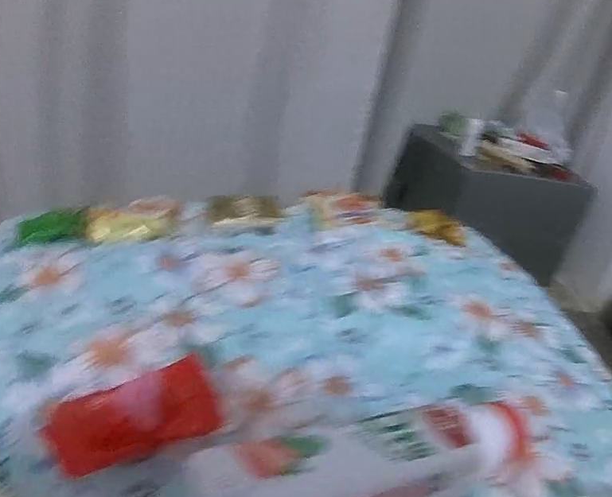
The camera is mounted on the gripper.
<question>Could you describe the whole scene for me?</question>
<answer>A table or similar surface covered with a light blue floral cloth holds a red packet and a white container with a red-edged cap in front, with a row of small colourful packets along the far edge. Behind it, a dark grey cabinet has assorted items on top. Pale grey curtain-like folds fill the background.</answer>
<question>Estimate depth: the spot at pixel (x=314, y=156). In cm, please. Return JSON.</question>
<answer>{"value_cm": 122}</answer>
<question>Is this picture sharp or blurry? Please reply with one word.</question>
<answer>Blurry</answer>
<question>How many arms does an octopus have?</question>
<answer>An octopus has eight arms.</answer>
